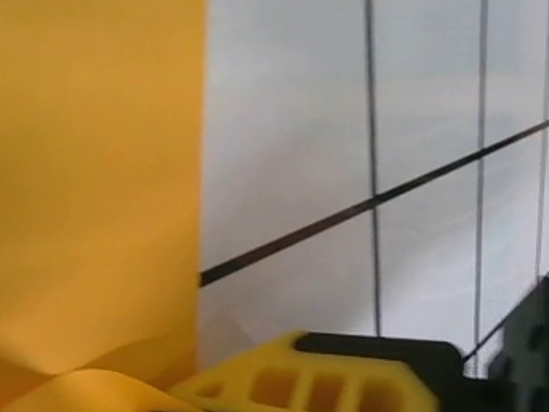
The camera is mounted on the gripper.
Query: How far is the surface at 4,230 from where the picture was taken?
Result: about 4.5 in
Query: From the camera's point of view, is the surface at 487,194 or the surface at 271,226 farther away?
Result: the surface at 487,194
Query: Can you tell if the surface at 397,399 is more than 9.4 in away from the camera?
Result: no
Query: Please tell me the depth of the surface at 308,121 as seen from the camera.
Result: about 7.4 in
Query: How far is it from the surface at 271,226 over to the surface at 487,194?
Result: about 6.7 in
